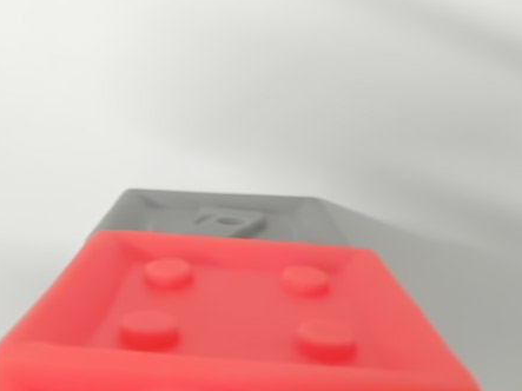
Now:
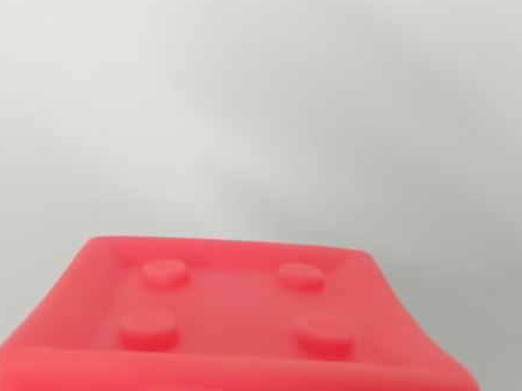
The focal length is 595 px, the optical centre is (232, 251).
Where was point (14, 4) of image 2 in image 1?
out of view
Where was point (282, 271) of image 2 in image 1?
moved
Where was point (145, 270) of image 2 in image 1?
moved
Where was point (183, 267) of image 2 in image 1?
moved
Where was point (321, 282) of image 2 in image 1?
moved
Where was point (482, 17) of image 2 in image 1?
out of view
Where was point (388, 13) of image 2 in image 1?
out of view
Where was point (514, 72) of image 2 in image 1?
out of view
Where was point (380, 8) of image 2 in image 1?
out of view
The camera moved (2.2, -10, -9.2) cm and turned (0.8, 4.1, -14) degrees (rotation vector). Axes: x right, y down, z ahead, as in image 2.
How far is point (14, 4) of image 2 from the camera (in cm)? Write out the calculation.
Same point in image 1: out of view, so can't triangulate
Estimated depth ~ 20.7 cm
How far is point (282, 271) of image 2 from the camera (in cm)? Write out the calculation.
Same point in image 1: it moved, so can't triangulate
Estimated depth ~ 9.6 cm
